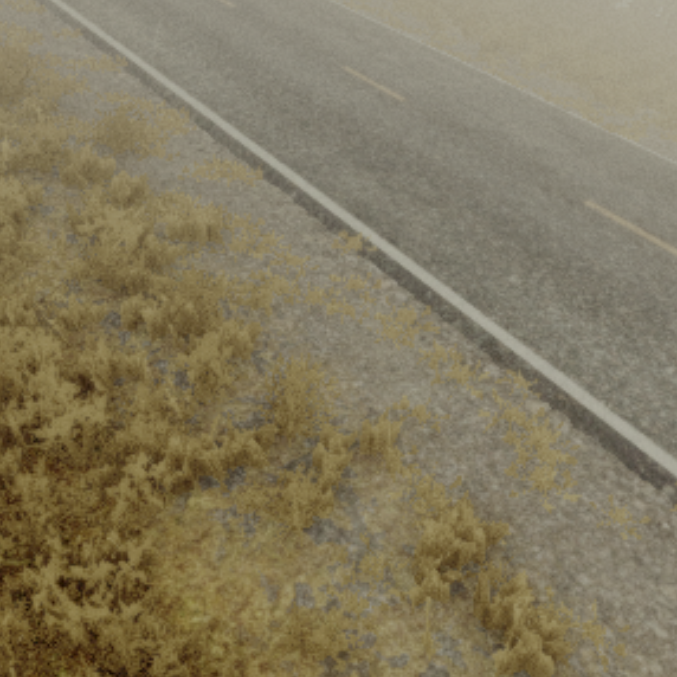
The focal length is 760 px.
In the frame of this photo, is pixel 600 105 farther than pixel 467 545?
Yes

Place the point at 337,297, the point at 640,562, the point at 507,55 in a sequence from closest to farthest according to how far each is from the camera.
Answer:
1. the point at 640,562
2. the point at 337,297
3. the point at 507,55

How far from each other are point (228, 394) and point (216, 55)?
9.04 meters

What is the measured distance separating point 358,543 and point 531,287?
13.8 ft

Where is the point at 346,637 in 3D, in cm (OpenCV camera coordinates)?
(7, 194, 519)

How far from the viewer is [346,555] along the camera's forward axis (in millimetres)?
5561

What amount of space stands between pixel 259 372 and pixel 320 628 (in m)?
2.79

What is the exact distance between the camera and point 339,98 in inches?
504

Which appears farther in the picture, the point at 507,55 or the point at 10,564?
the point at 507,55

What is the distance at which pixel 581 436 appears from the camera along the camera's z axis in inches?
278

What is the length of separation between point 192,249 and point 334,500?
381 centimetres

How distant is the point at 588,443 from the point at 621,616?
5.76ft

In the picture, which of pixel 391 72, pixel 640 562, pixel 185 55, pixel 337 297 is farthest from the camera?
pixel 391 72

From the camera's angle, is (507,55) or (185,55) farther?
(507,55)

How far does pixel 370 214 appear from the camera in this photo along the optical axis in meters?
9.67

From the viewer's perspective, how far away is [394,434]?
6484 mm

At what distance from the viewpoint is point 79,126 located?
421 inches

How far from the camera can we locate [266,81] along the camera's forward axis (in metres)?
13.0

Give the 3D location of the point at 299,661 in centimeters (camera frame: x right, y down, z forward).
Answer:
(-24, 204, 507)

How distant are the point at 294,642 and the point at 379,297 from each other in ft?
14.2

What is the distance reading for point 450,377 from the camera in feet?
24.4

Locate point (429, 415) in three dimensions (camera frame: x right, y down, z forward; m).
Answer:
(0.84, 0.67, 6.96)

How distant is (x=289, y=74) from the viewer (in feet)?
44.0
